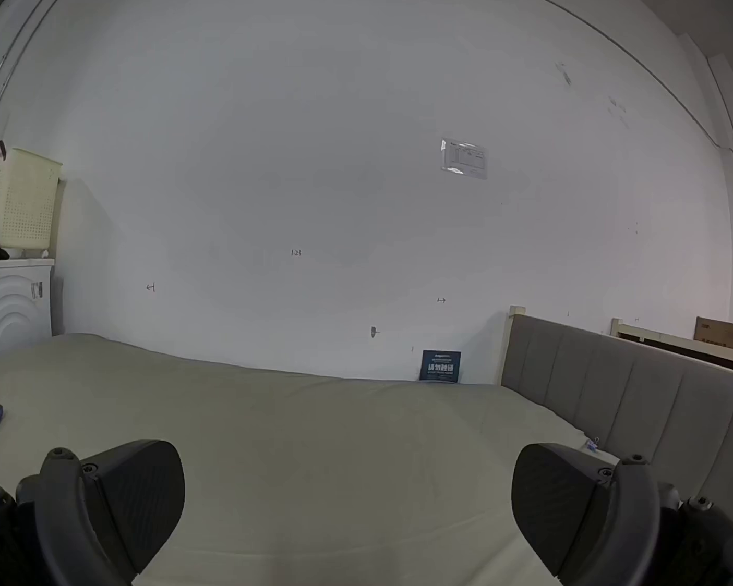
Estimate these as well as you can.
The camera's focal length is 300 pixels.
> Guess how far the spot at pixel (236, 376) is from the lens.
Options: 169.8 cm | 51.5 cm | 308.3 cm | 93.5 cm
93.5 cm
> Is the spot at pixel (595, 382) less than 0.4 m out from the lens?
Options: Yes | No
No
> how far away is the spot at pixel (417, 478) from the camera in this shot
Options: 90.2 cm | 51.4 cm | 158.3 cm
51.4 cm
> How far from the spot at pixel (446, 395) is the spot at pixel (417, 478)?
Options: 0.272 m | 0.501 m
0.501 m
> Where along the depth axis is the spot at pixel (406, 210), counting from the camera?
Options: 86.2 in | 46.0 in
46.0 in
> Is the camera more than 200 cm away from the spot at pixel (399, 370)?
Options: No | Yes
No
